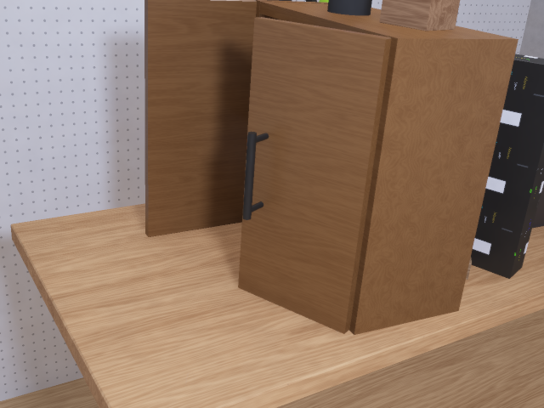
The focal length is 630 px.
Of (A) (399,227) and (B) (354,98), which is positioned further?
(A) (399,227)

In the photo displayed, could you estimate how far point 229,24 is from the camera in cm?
94.0

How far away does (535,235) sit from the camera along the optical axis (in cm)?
113.7

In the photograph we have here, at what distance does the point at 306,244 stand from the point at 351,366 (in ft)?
0.517

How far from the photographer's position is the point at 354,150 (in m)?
0.714

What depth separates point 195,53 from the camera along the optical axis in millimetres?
932

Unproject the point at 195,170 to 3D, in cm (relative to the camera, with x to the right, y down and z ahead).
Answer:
(-12.3, -5.4, 100.4)

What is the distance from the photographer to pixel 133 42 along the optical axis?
1.372 m

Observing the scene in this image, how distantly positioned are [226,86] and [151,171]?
0.574 ft

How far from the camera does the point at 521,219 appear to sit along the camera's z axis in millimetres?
936

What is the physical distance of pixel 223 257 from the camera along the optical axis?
970 mm

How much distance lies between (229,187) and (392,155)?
0.393 m

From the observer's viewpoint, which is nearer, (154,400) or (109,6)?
(154,400)

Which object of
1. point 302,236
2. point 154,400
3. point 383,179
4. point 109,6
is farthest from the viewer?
point 109,6

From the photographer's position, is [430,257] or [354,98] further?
[430,257]

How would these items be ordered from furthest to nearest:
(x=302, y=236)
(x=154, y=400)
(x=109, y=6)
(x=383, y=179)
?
(x=109, y=6), (x=302, y=236), (x=383, y=179), (x=154, y=400)

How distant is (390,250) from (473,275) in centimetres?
26.8

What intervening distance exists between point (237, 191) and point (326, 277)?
1.051ft

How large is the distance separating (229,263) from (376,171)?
1.060ft

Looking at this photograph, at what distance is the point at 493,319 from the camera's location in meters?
0.886

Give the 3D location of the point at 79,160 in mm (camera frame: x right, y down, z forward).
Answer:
(-429, -98, 1404)

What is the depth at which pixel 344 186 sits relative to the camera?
735 millimetres

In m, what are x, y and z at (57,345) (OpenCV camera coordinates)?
(-0.527, 0.348, 1.548)
